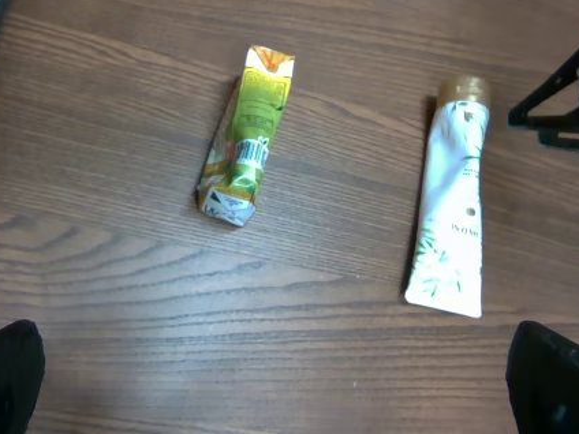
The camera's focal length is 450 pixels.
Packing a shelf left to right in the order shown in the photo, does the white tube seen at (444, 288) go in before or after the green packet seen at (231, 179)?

after

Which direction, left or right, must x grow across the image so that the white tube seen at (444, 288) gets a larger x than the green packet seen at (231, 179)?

right

